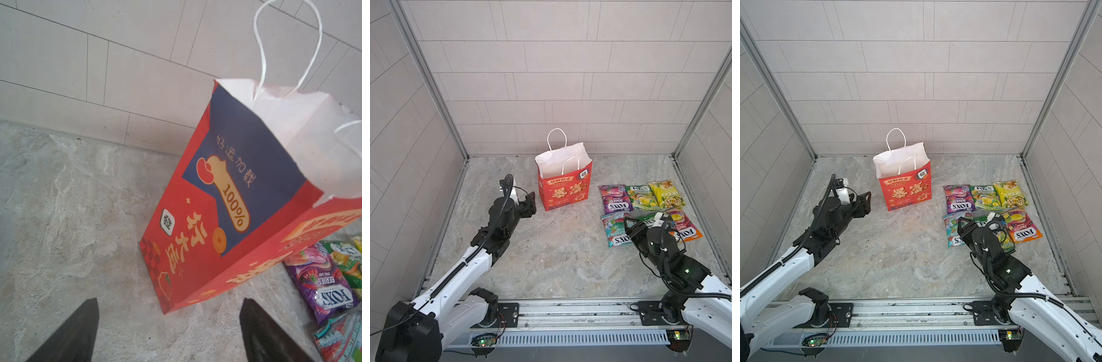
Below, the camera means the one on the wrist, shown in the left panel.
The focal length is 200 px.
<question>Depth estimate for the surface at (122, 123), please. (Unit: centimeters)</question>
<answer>The camera is 51.7 cm from the surface at (122, 123).</answer>
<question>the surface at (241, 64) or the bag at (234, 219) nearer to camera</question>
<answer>The bag at (234, 219) is closest.</answer>
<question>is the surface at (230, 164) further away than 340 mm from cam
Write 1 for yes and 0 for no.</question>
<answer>0</answer>
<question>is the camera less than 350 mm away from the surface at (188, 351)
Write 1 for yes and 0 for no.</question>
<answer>1</answer>
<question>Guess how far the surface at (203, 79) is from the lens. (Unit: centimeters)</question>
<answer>Depth: 47.6 cm.</answer>
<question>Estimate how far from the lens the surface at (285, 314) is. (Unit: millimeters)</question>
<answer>342 mm, roughly.</answer>
